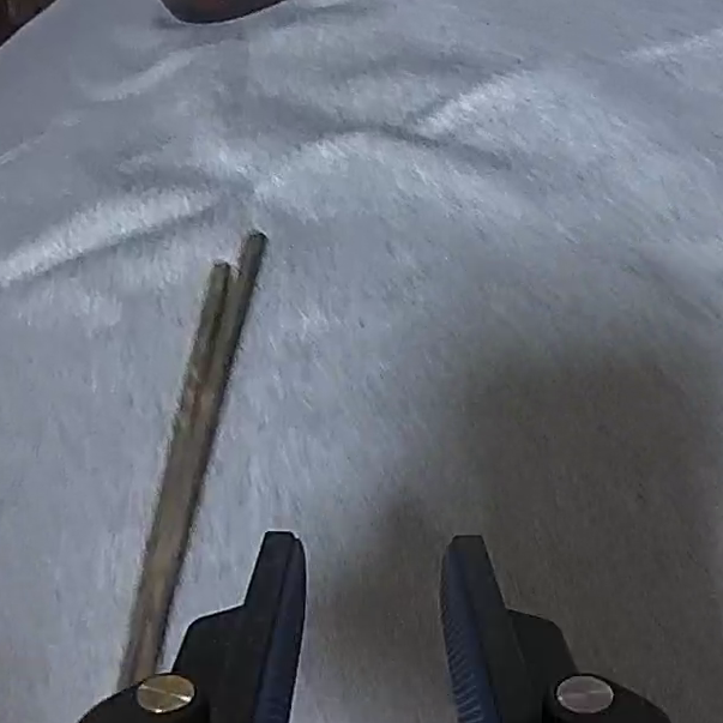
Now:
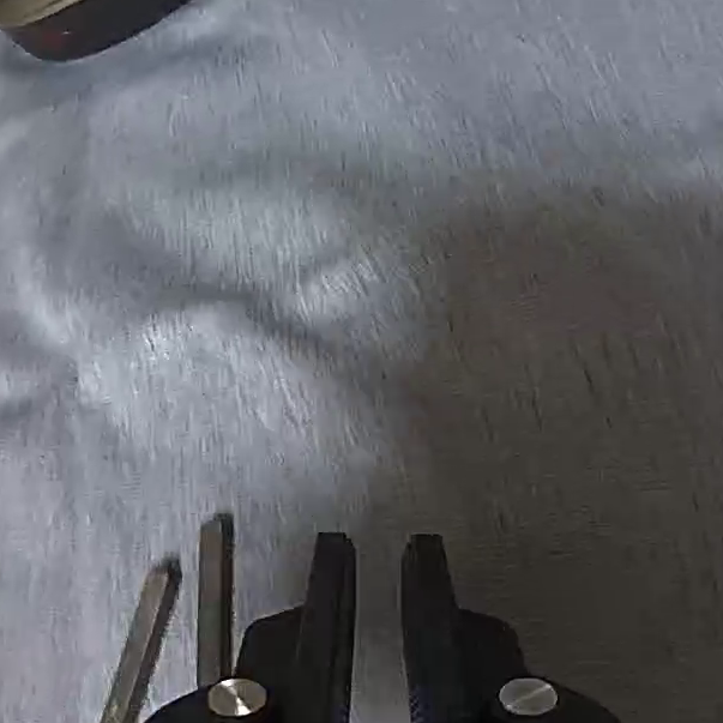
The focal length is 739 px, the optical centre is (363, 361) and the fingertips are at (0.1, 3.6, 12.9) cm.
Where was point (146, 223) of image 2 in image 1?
[305, 99]
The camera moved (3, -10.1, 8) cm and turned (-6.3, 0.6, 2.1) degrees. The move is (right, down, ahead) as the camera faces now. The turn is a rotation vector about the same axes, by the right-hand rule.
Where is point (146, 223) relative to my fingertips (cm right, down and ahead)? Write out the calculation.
In image 1: (305, 99)
Lens distortion: small
Corrected for the turn = (305, 99) rotated by (6.3, -0.6, -2.1) degrees = (283, 6)
Shift in y = 6 − 223 = -217 px
Pixels from centre = 6 − 361 = -355 px
Depth = (focal length × move down − pixels from centre × move ahead) / shift = (739 × (-10.1) − (-355) × 8) / (-217) = (-7463.9 − (-2840)) / (-217) = -4623.9 / (-217) = 21.3 cm
Right of the camera ≈ -6.5 cm
Down from the camera ≈ -4.2 cm
From the fingertips = (right, down, depth) − fingertips = (-6.5, -4.2, 21.3) − (0.1, 3.6, 12.9) = (-6.6, -7.8, 8.4) cm
Would the fingertips close on that exact spot? no
